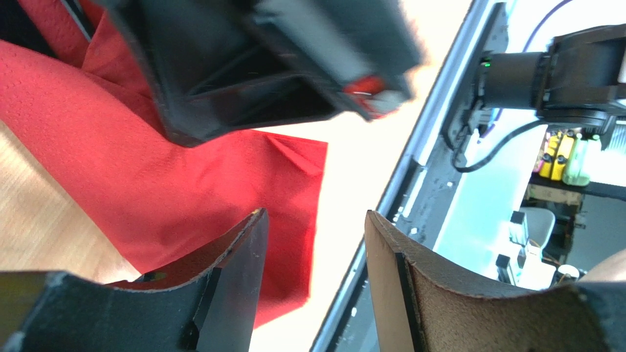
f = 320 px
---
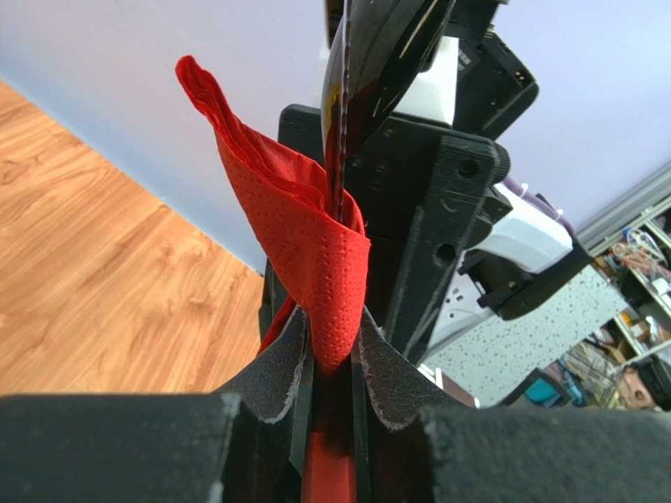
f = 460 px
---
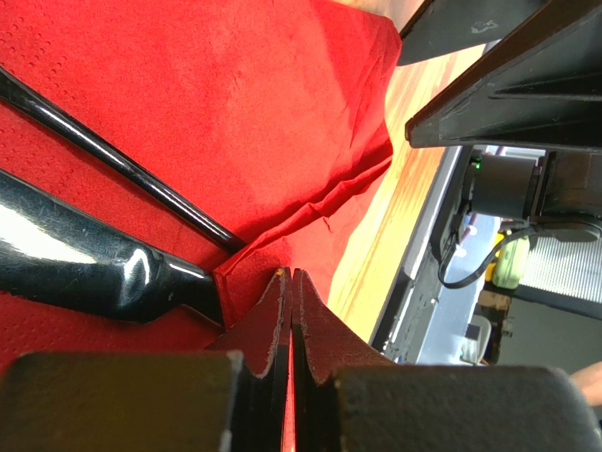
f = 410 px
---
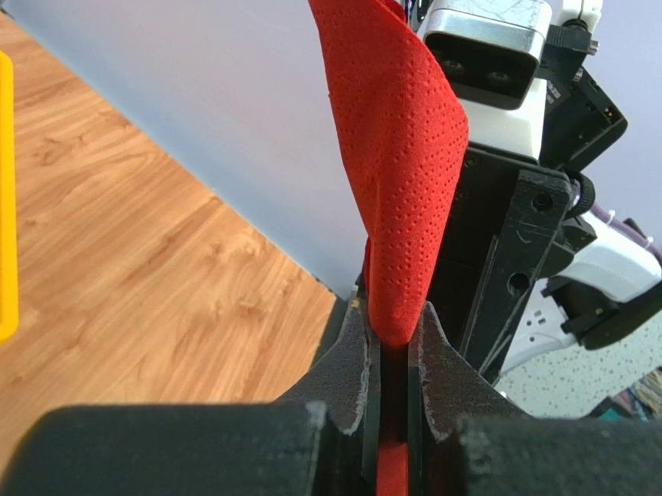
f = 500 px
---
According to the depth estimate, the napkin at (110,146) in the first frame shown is 11.6 cm from the camera.
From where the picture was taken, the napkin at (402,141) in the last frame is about 10.8 cm away.
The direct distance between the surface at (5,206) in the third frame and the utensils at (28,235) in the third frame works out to 0.7 cm.
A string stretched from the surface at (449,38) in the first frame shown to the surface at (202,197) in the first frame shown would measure 29.8 cm.
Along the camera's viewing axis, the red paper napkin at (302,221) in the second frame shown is 11.1 cm out.
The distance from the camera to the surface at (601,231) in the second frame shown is 79.8 cm.
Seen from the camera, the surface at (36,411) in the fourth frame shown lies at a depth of 47.2 cm.
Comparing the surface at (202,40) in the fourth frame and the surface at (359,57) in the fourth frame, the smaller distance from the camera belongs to the surface at (359,57) in the fourth frame.
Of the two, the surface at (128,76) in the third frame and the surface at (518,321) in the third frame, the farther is the surface at (518,321) in the third frame.
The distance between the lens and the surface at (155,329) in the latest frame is 60.0 cm.
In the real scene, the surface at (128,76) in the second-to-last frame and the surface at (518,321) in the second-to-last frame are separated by 473.8 cm, point to point.
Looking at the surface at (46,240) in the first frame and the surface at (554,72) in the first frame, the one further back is the surface at (554,72) in the first frame.
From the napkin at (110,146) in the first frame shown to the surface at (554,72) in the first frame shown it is 37.9 cm.
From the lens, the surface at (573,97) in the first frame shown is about 29.3 cm away.
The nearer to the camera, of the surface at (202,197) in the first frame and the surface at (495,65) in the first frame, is the surface at (202,197) in the first frame.
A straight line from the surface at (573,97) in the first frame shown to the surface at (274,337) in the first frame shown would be 33.6 cm long.
